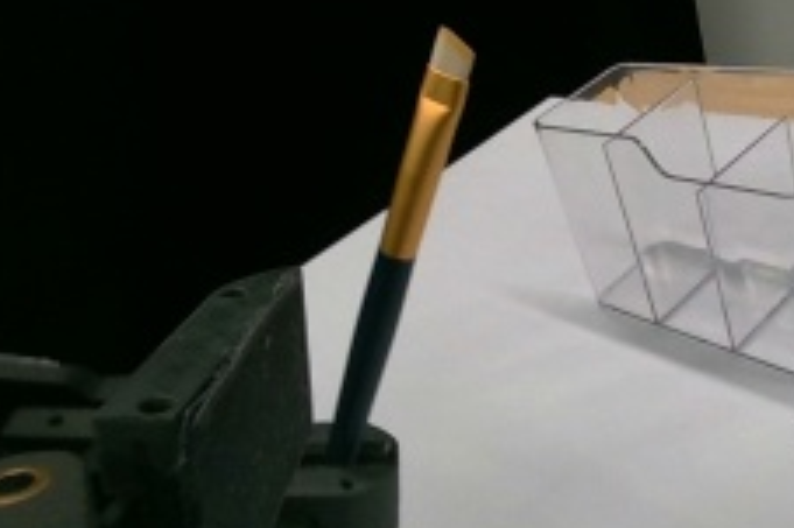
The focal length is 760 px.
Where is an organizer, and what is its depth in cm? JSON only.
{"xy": [729, 201], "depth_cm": 26.5}
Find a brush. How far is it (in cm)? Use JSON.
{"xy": [407, 218], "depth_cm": 13.6}
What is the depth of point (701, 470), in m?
0.274
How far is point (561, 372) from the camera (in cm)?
34.4
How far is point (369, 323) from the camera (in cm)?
14.6
